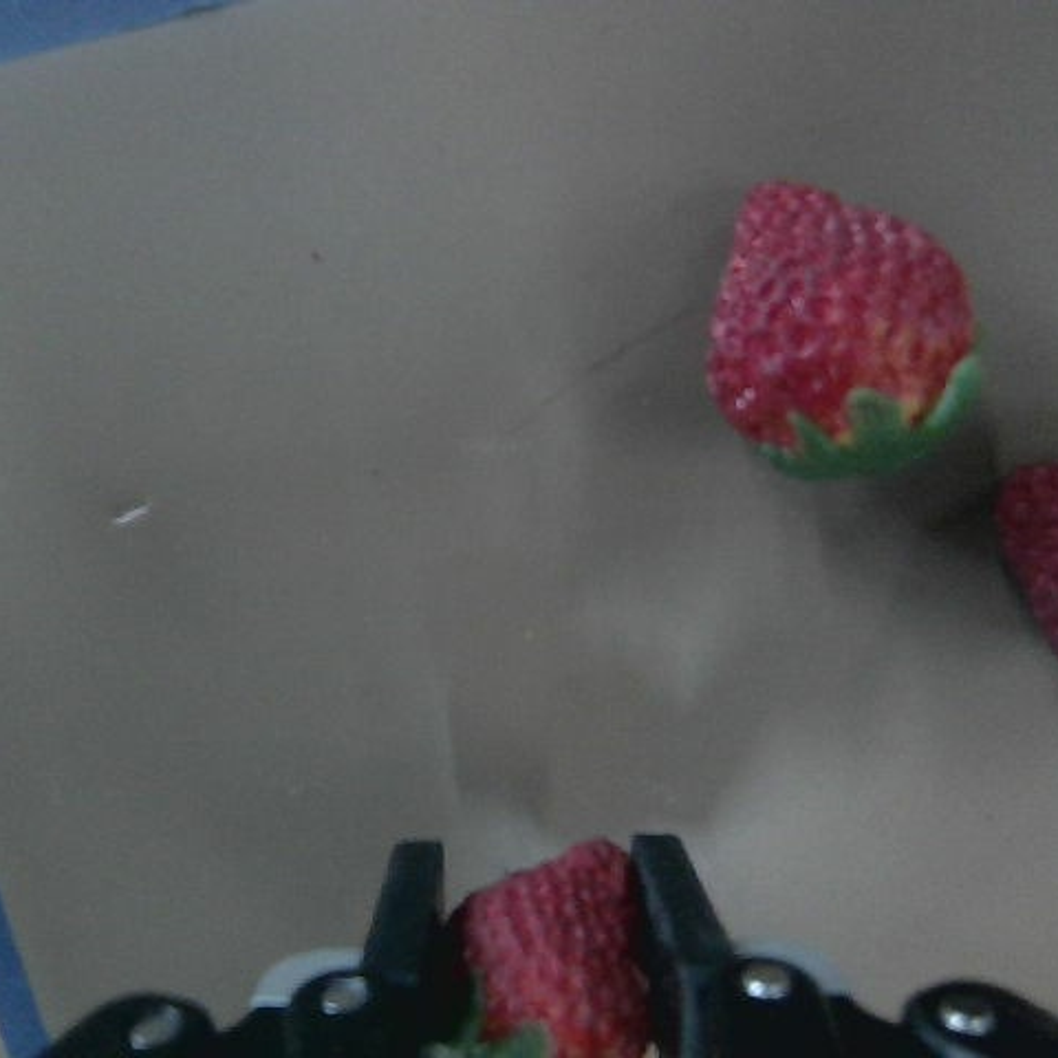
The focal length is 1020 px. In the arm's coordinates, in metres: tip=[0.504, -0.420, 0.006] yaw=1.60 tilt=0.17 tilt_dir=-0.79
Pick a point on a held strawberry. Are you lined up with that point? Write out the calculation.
Held strawberry: pixel (560, 988)
Where the gripper would land: (532, 901)
Offset right in the picture ≈ 0.006 m
Offset up in the picture ≈ 0.006 m (measured in the arm's xy plane; from this camera angle, the point appears below the landing spot)
Picture right, in the arm's axes = (cos(yaw), sin(yaw)) = (cos(1.60), sin(1.60)) = (-0.029, 1.000)
Picture up, in the arm's axes = (-sin(yaw), cos(yaw)) = (-1.000, -0.029)
Move = offset right * picture right + offset up * picture up = 0.006 * (-0.029, 1.000) + 0.006 * (-1.000, -0.029) = (-0.006, 0.006) m
Goal = tip + move = (0.504, -0.420) + (-0.006, 0.006) = (0.498, -0.414) m
Length of the move = sqrt((-0.006)^2 + 0.006^2) = 0.008 m
Lined up (within 0.02 m)? 0.008 < 0.02, so yes
